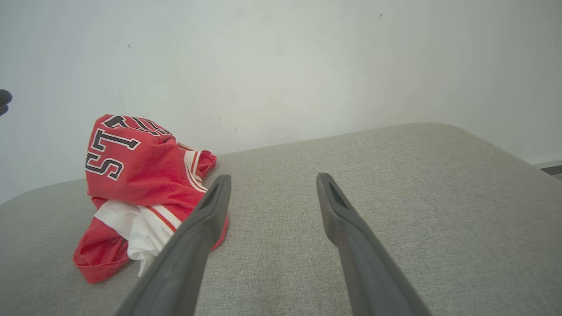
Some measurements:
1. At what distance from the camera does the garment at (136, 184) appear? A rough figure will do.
about 22 centimeters
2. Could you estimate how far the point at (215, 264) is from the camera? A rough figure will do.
about 21 centimeters
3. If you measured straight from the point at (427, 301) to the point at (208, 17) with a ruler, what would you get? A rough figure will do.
about 59 centimeters
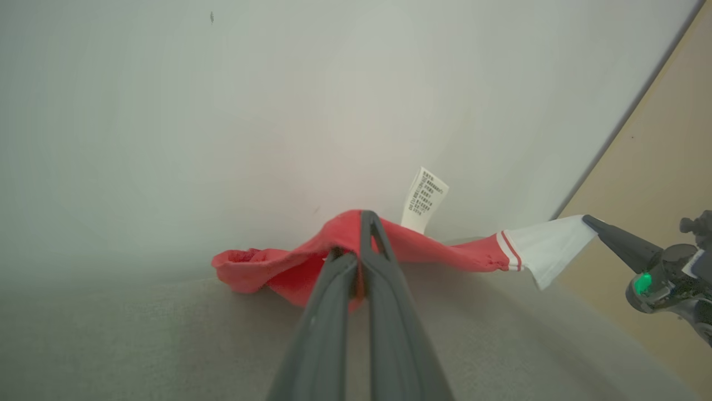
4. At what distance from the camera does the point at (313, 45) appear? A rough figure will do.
about 34 centimeters
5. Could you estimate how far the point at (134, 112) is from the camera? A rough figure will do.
about 27 centimeters
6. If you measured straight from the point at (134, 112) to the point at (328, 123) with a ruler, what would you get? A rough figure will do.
about 23 centimeters
